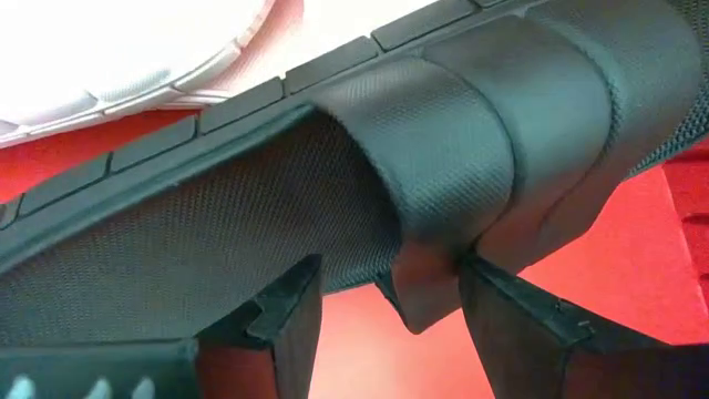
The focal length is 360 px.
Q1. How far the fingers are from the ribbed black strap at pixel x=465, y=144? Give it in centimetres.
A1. 4

